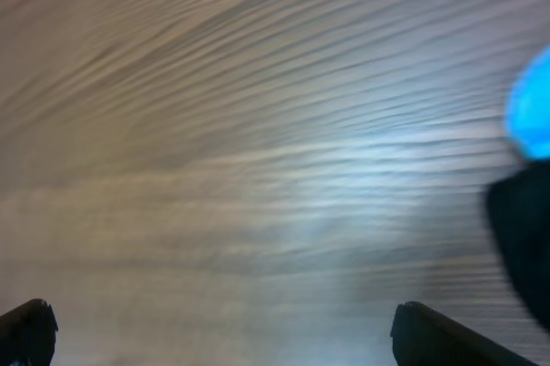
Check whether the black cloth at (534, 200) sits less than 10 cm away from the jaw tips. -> no
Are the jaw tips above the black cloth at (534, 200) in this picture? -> no
